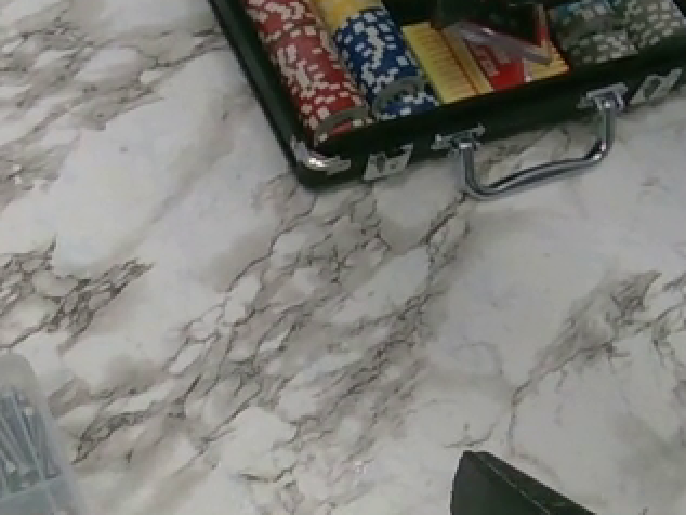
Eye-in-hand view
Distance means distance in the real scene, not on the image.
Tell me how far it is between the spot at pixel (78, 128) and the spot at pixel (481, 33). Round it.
Roughly 0.26 meters

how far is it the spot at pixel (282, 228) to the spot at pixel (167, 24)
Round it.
Roughly 0.17 meters

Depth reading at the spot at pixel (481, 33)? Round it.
Roughly 0.57 meters

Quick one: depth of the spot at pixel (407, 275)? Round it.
Roughly 0.51 meters

